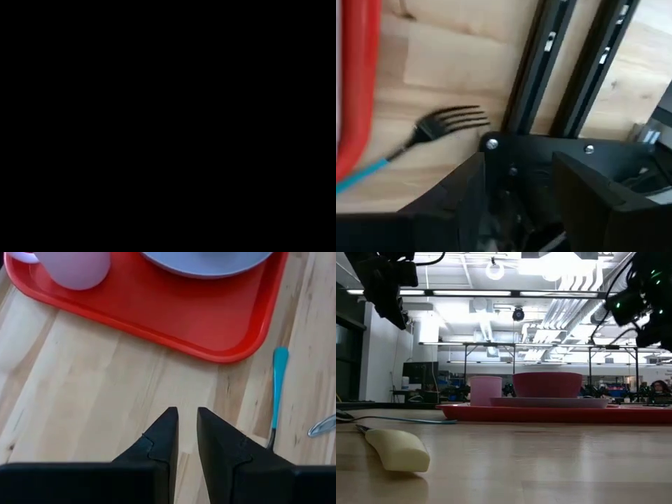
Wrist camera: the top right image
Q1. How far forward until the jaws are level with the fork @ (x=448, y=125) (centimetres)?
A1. 9.8

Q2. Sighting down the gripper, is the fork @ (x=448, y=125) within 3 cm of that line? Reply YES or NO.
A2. NO

